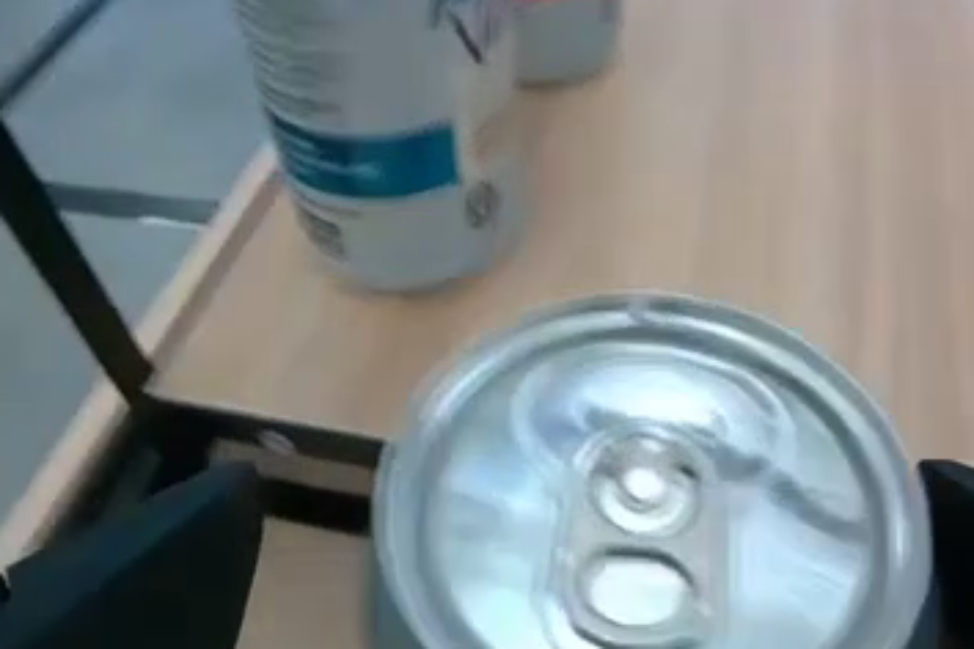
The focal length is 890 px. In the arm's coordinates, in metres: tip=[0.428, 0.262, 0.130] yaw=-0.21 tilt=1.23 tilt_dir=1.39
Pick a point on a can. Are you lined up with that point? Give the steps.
Can: pixel (650, 611)
Where the gripper would land if lowered vertically: (585, 502)
Offset right in the image ≈ 0.006 m
Offset up in the image ≈ -0.017 m
Image right, in the arm's axes = (cos(yaw), sin(yaw)) = (cos(-0.21), sin(-0.21)) = (0.978, -0.208)
Image up, in the arm's axes = (-sin(yaw), cos(yaw)) = (0.208, 0.978)
Move = offset right × image right + offset up × image up = 0.006 × (0.978, -0.208) + (-0.017) × (0.208, 0.978) = (0.002, -0.018) m
Goal = tip + move = (0.428, 0.262) + (0.002, -0.018) = (0.430, 0.244) m
Length of the move = √(0.002² + (-0.018)²) = 0.018 m
Lined up (within 0.02 m)? 0.018 < 0.02, so yes
